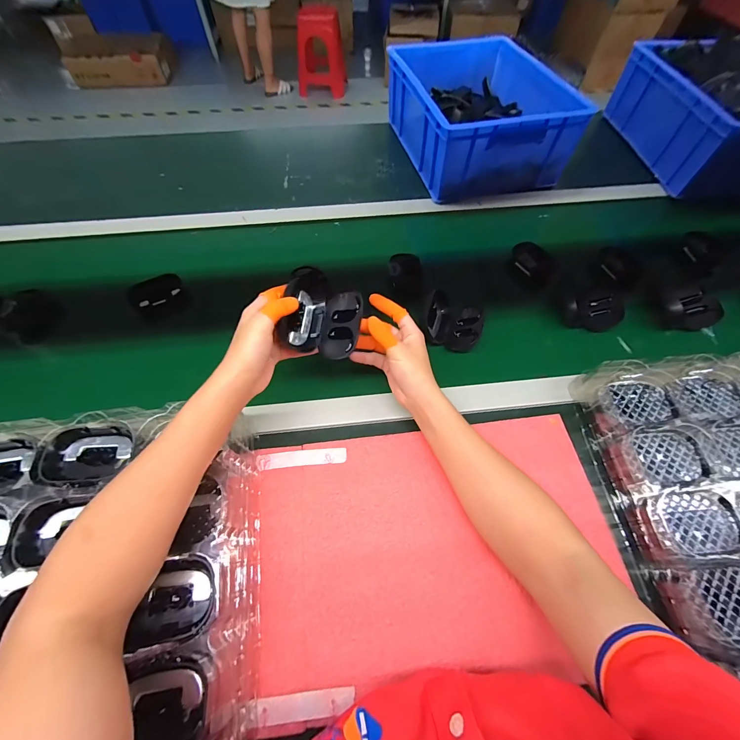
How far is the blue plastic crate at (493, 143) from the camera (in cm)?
77.4
